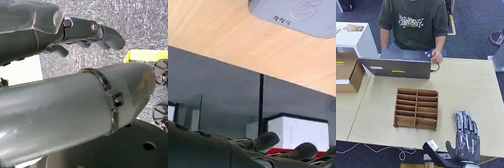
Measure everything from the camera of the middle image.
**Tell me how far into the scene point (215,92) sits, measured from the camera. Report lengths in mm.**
Close to 2990 millimeters.

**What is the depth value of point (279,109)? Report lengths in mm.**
Looks like 3597 millimeters.

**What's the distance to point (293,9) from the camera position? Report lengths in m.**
Roughly 0.274 meters.

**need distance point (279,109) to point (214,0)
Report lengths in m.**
Somewhere around 3.336 meters.

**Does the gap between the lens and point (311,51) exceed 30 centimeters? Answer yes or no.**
Yes

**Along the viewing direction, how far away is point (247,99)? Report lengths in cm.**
318.8 centimeters.

